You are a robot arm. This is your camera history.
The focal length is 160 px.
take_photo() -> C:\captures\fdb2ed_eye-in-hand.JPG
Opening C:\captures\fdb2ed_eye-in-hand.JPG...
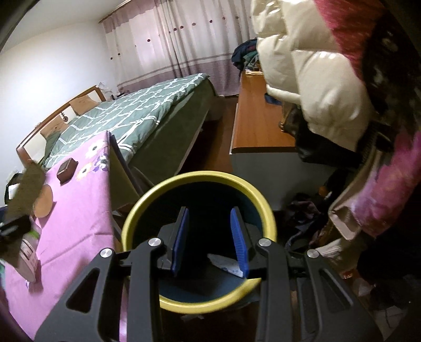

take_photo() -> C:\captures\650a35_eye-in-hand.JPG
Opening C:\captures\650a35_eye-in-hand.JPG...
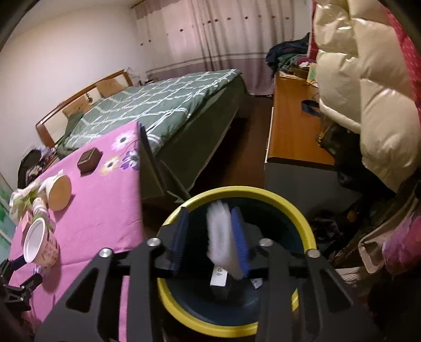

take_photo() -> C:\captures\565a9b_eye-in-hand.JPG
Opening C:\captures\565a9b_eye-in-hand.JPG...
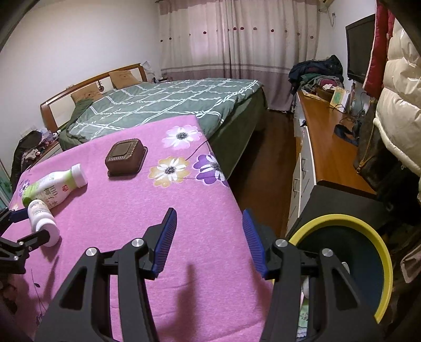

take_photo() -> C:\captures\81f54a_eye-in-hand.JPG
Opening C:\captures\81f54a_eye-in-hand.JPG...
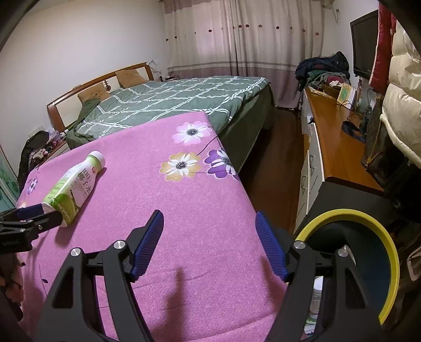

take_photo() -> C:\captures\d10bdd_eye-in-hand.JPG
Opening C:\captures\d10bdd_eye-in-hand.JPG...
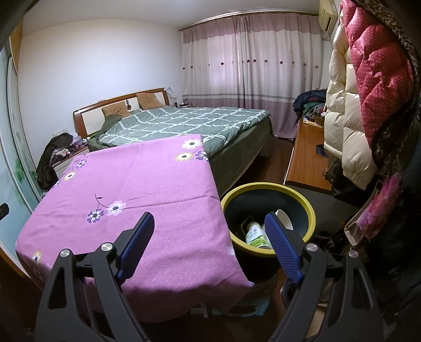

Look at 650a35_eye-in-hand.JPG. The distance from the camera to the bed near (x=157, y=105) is 114.8 centimetres.
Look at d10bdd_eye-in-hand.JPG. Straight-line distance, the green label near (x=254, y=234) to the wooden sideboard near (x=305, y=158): 69.3 centimetres.
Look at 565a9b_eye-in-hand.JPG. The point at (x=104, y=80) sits 177.1 centimetres from the camera.
